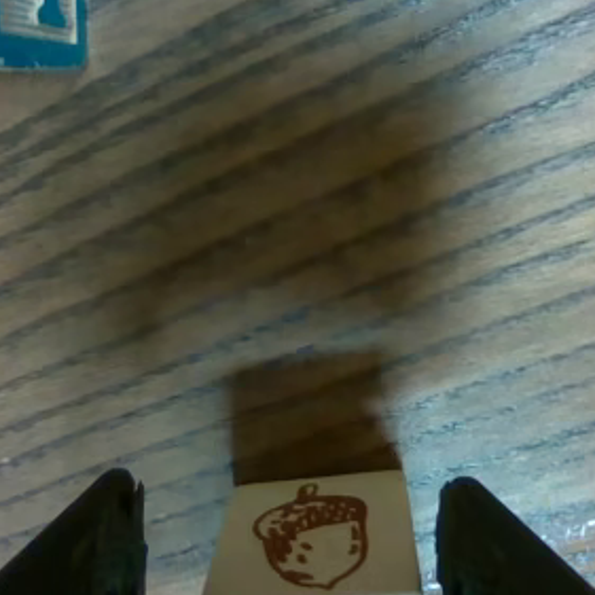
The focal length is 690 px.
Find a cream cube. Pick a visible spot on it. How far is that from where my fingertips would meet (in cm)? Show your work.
Where the fingertips would meet: at (305, 509), depth ≈ 9.5 cm
Cream cube: at (316, 579), depth ≈ 9.2 cm
Forward = object depth − fingertip depth = 9.2 − 9.5 = -0.3 cm
Right of the fingertips ≈ 0.1 cm
Down from the fingertips ≈ 0.8 cm
Distance = √(forward² + right² + down²) = √((-0.3)² + 0.1² + 0.8²) = 0.9 cm
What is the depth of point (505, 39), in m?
0.100
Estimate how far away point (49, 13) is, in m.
0.089
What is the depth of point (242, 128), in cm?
10.5
